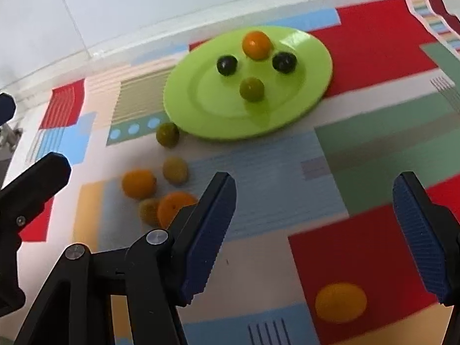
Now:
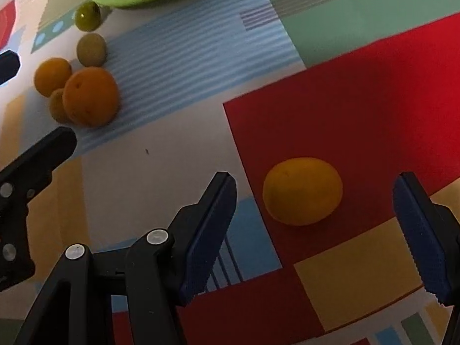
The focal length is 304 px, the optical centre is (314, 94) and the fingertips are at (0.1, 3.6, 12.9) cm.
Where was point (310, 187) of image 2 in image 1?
[346, 300]
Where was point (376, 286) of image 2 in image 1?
out of view
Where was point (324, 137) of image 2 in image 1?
[358, 267]
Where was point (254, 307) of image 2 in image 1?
out of view
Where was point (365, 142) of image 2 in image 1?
[386, 272]
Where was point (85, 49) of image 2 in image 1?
[172, 170]
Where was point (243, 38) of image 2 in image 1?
[303, 185]
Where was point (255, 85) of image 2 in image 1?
[312, 225]
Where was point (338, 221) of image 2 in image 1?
[362, 321]
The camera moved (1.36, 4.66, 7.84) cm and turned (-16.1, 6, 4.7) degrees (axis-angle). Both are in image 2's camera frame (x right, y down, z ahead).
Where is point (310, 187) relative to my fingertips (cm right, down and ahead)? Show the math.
Same point in image 1: (346, 300)
Lens distortion: too large to triangulate
Depth by eye ≈ 12.3 cm
Right of the camera = (x − centre x) × depth / focal length = (310 − 314) × 12.3 / 304 = -0.2 cm
Down from the camera = (y − centre y) × depth / focal length = (187 − 94) × 12.3 / 304 = 3.8 cm
Offset = (right, down, depth) − fingertips = (-0.2, 3.8, 12.3) − (0.1, 3.6, 12.9) = (-0.3, 0.2, -0.6) cm
Is that point where the fingertips would close? yes
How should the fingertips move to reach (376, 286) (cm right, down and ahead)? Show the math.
Same point in image 1: out of view, so can't triangulate
Depth by eye ≈ 12.0 cm
Right of the camera ≈ 2.9 cm
Down from the camera ≈ 9.0 cm
Offset = (right, down, depth) − fingertips = (2.9, 9.0, 12.0) − (0.1, 3.6, 12.9) = (2.8, 5.4, -0.9) cm
Is that point where the fingertips would close? no
